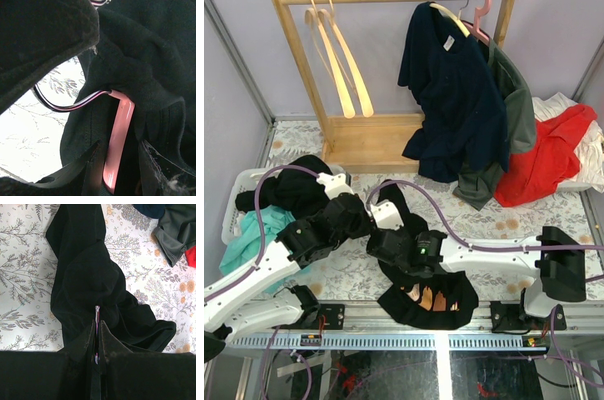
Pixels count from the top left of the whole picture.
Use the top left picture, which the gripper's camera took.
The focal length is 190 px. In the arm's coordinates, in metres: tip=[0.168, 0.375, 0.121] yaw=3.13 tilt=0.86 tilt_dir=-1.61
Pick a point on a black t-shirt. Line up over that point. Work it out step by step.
Black t-shirt: pixel (170, 59)
Where the gripper would land: (121, 144)
Error right in the picture: about 0.036 m
Error up in the picture: about 0.064 m
Picture right, in the arm's axes = (cos(yaw), sin(yaw)) = (cos(3.13), sin(3.13)) = (-1.000, 0.012)
Picture up, in the arm's axes = (-sin(yaw), cos(yaw)) = (-0.012, -1.000)
Move = error right * picture right + error up * picture up = 0.036 * (-1.000, 0.012) + 0.064 * (-0.012, -1.000) = (-0.037, -0.064) m
New position = tip + move = (0.168, 0.375) + (-0.037, -0.064) = (0.131, 0.311) m
Distance to move = sqrt((-0.037)^2 + (-0.064)^2) = 0.074 m
Already lined up (within 0.02 m)? 0.074 >= 0.02, so no
